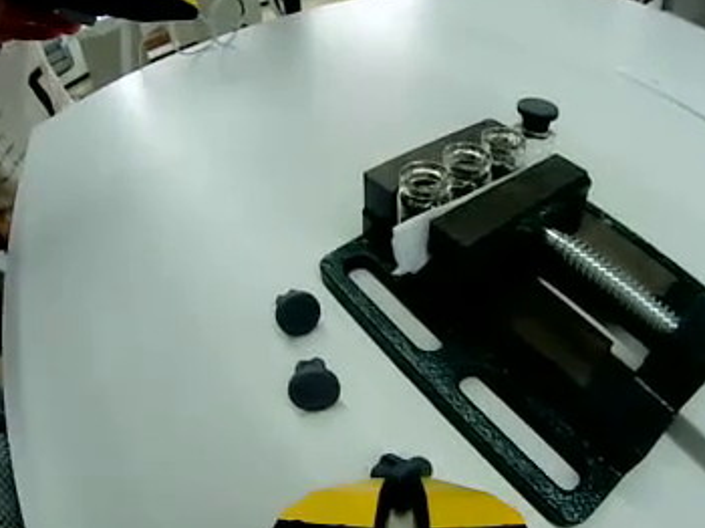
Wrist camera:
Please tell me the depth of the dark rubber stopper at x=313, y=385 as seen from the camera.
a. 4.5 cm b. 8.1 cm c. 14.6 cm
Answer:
c
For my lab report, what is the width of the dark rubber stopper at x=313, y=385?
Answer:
1.8 cm.
